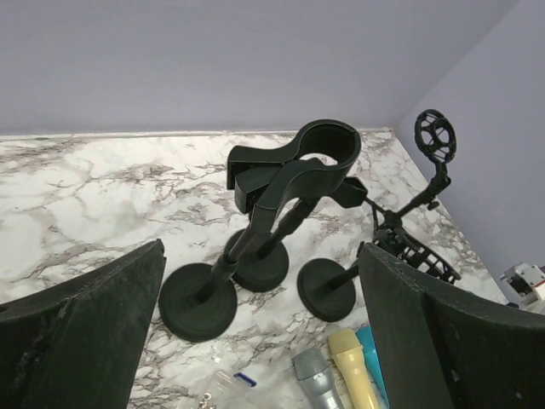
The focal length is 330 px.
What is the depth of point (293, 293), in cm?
54.3
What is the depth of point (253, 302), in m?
0.506
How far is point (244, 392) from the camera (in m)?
0.432
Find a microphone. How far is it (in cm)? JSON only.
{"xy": [312, 370], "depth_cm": 44.3}
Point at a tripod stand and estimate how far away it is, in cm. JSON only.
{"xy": [326, 289], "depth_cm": 55.2}
